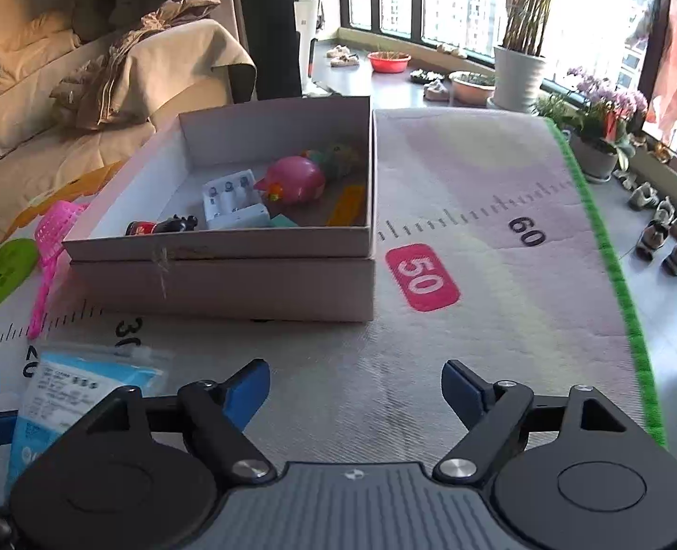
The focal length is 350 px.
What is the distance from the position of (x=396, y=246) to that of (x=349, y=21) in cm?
397.7

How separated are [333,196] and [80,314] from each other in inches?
8.82

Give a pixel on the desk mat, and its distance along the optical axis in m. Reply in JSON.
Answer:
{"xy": [491, 189], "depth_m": 0.278}

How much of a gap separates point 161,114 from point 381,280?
823 millimetres

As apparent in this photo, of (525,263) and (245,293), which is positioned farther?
(525,263)

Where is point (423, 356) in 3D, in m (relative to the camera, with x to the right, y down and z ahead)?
(0.046, 0.044, 0.183)

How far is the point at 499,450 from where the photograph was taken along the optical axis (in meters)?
0.06

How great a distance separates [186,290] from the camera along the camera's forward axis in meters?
0.19

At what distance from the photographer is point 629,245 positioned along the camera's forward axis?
99.3cm

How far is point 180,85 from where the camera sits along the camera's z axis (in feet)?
2.38

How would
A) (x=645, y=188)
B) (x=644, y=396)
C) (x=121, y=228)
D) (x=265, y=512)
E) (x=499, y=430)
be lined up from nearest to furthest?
1. (x=265, y=512)
2. (x=499, y=430)
3. (x=644, y=396)
4. (x=121, y=228)
5. (x=645, y=188)

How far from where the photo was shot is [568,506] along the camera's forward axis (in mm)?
39

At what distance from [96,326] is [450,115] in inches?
15.91

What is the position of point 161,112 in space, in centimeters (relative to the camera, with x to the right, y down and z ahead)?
(-45.3, -41.1, 74.5)

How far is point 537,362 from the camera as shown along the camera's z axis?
6.71 inches

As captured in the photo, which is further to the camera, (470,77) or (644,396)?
(470,77)

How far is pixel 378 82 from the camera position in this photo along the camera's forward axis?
217.3 cm

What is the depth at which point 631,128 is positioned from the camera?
112.8 centimetres
